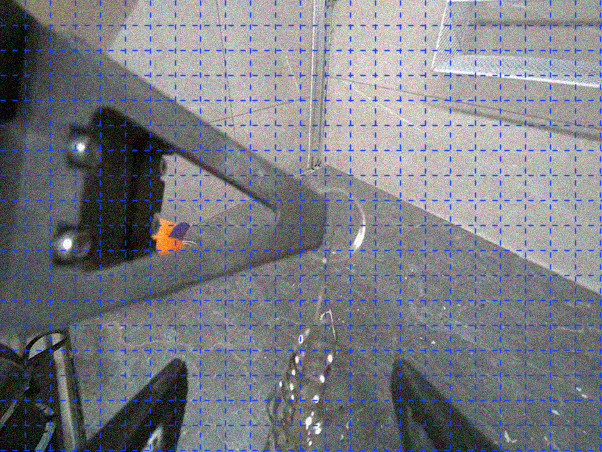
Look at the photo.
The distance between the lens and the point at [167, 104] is 0.062 m.
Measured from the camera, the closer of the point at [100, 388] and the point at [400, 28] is the point at [100, 388].
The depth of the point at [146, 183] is 0.085 m.
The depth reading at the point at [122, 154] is 0.071 m.
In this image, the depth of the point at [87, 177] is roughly 0.059 m.
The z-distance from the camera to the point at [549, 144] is 0.455 m.
